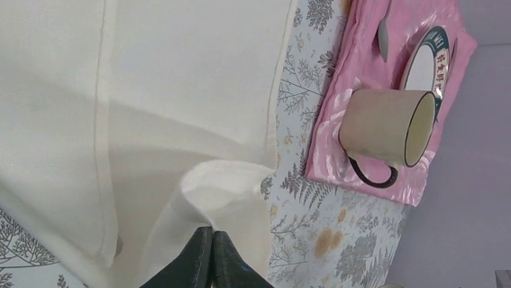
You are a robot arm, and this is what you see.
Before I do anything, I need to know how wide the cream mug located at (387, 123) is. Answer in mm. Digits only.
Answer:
111
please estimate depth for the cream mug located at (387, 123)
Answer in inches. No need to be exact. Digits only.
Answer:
16
